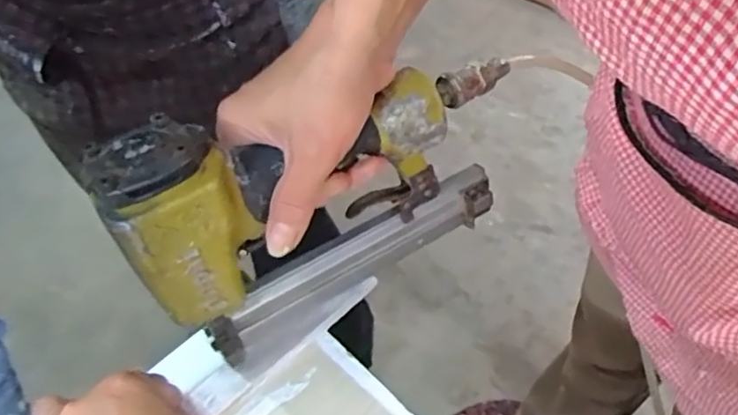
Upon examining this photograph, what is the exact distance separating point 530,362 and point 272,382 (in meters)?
0.831

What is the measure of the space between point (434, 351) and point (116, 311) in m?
0.648

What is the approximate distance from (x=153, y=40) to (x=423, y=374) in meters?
0.791

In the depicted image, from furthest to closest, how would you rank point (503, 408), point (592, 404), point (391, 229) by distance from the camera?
point (503, 408) → point (592, 404) → point (391, 229)

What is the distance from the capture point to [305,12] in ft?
1.660

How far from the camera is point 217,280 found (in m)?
0.331

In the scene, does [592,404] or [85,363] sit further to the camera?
[85,363]

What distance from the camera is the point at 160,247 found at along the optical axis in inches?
11.96

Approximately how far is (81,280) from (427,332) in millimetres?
756

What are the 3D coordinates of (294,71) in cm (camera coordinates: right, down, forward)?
(-3.8, -6.9, 31.7)

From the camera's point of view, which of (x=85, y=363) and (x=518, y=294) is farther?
(x=518, y=294)

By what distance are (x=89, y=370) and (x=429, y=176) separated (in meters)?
1.002

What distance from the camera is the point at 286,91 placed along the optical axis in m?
0.317

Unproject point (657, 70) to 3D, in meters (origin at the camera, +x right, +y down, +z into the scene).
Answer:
(0.082, -0.039, 0.178)

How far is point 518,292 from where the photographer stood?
4.368 ft

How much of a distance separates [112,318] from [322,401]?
985 millimetres

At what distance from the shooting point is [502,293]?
1349mm

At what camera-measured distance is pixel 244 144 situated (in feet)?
1.104

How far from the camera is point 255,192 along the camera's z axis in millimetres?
334

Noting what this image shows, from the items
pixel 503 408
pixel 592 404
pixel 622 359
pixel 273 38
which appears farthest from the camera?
pixel 503 408

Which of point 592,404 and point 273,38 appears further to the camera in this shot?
point 592,404

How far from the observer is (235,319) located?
38.1cm

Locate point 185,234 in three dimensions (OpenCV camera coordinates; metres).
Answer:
(-0.089, 0.013, 0.306)
